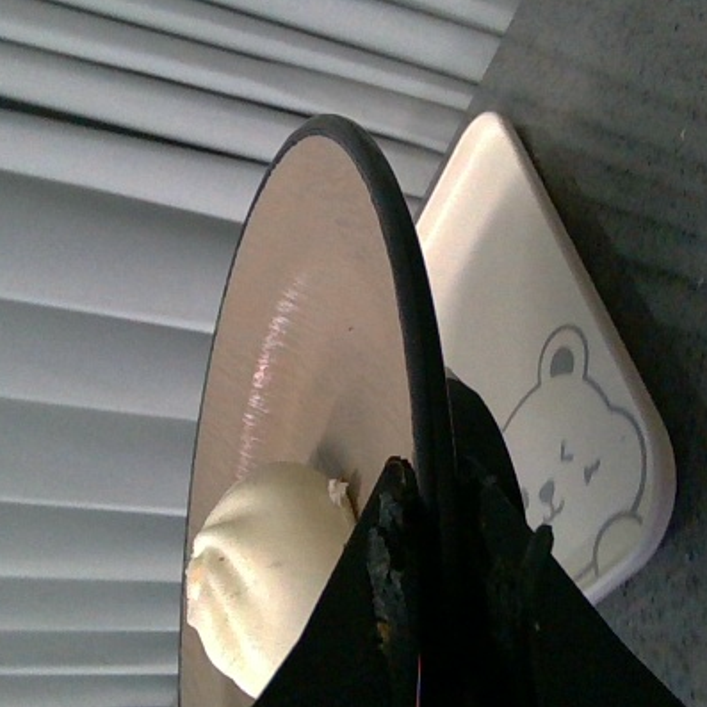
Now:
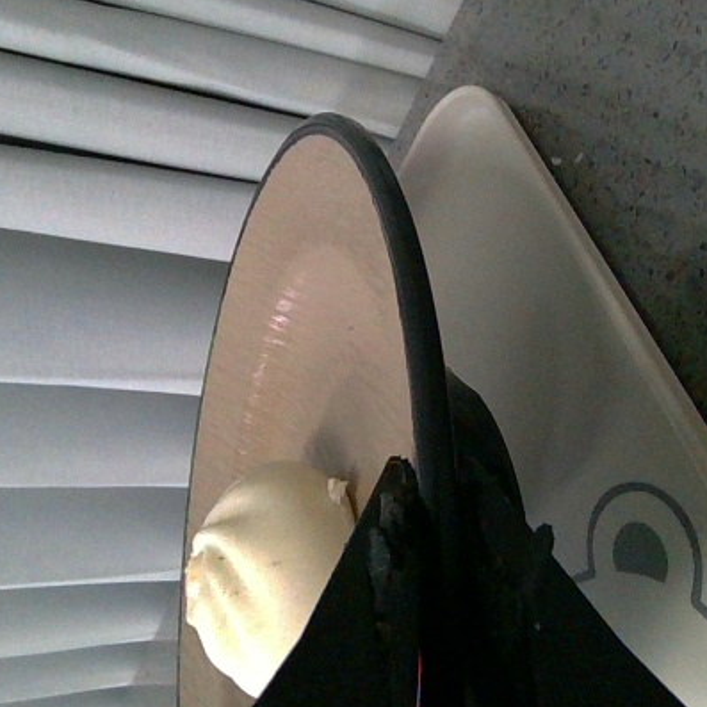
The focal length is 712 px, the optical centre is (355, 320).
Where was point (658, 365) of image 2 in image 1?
[576, 260]
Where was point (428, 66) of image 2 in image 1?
[468, 102]
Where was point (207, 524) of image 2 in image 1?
moved
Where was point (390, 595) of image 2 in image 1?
on the gripper
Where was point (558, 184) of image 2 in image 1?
[539, 171]
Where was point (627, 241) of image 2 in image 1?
[571, 199]
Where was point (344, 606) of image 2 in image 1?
on the gripper
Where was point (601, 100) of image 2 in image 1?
[563, 119]
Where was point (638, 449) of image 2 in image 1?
[568, 312]
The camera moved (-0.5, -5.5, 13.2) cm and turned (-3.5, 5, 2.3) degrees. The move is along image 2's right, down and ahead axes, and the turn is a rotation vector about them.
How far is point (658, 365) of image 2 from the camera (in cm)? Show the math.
Same point in image 1: (576, 260)
Lens distortion: small
With the camera's turn undone = (576, 260) rotated by (3.5, -5, -2.3) degrees = (507, 210)
Parallax in y = 210 - 365 = -155 px
Pixels from centre = 210 - 320 = -110 px
Depth = (focal length * move down - pixels from centre * move ahead) / parallax = (712 * (-5.5) - (-110) * 13.2) / (-155) = (-3916 - (-1452)) / (-155) = -2464 / (-155) = 15.9 cm
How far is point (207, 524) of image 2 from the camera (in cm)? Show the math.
Same point in image 1: it moved, so can't triangulate
Depth by eye: about 17.6 cm
